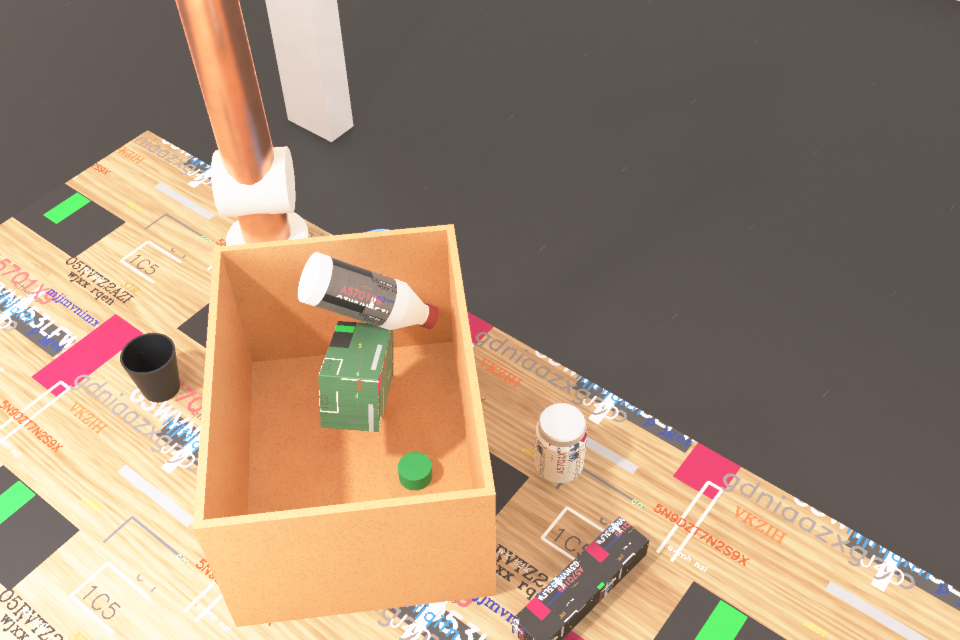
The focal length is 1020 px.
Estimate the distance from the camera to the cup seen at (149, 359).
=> 4.5 ft
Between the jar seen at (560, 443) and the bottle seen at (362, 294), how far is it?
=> 1.0 ft
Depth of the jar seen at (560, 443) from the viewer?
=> 4.0 ft
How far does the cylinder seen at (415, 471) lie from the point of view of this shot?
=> 4.2 ft
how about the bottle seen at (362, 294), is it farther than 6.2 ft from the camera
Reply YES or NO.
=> NO
